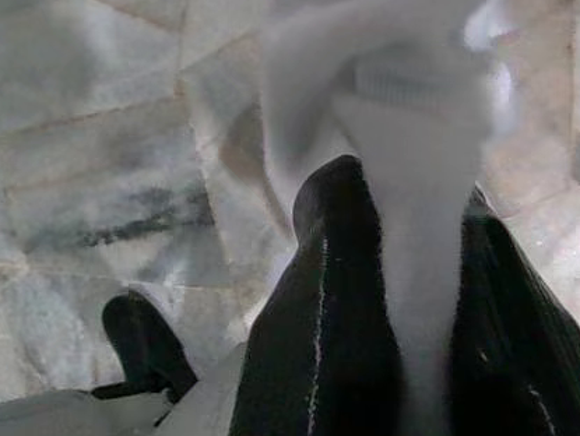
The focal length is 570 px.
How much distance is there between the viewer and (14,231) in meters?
0.769

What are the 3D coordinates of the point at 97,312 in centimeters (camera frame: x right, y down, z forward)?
(-23.6, 11.5, 74.2)

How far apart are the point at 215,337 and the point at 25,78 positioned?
0.411 meters

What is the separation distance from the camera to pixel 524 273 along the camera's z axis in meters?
0.061

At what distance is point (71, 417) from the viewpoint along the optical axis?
0.487 meters

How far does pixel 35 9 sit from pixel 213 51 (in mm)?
252

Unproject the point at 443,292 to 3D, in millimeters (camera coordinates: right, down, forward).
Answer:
(16, 8, 60)

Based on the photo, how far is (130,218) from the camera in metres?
0.723

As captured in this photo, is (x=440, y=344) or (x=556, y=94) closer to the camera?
(x=440, y=344)

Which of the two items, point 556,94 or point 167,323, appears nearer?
point 556,94

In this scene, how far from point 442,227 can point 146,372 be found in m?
0.655

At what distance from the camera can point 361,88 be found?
0.279ft

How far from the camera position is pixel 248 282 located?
2.252ft

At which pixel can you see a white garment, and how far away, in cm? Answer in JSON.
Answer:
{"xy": [394, 67], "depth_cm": 8.3}

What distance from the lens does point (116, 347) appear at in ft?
2.295

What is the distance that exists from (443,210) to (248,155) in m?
0.623

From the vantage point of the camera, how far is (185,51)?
0.695 m

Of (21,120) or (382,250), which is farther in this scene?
(21,120)
